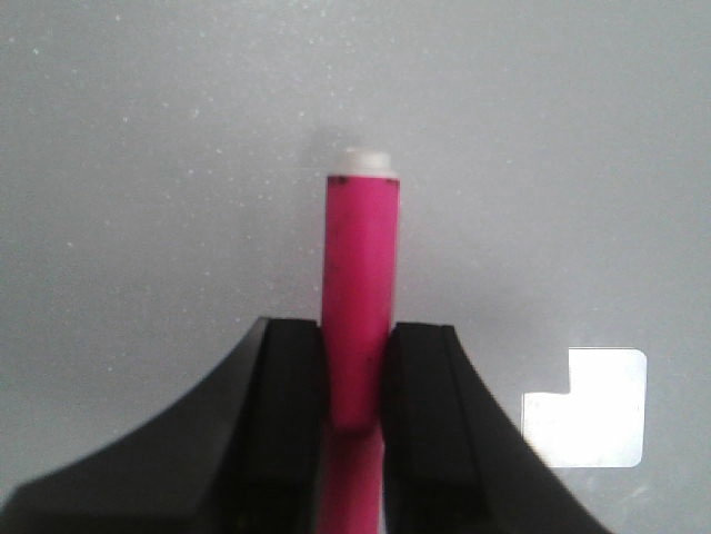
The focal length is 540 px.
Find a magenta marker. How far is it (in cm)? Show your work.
Location: (361, 268)
Edge pixels: (324, 342), (385, 344)
Apparent size = √((385 - 324)² + (344 - 342)²) = 61 px
Actual size ≈ 1.2 cm
Distance from the camera = focal length · actual size / apparent size = 540 · 1.2 / 61 = 10.6 cm
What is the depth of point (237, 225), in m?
0.152
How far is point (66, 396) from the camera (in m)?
0.157
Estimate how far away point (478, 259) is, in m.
0.154
